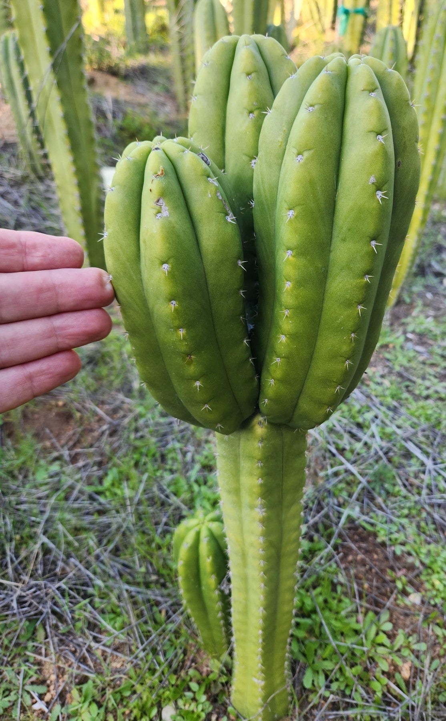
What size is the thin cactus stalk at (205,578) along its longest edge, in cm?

Maybe 10.1 centimetres.

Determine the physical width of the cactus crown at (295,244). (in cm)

13.5 centimetres, roughly.

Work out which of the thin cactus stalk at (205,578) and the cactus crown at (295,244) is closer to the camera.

The cactus crown.

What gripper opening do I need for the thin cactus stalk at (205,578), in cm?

3.3 centimetres wide.

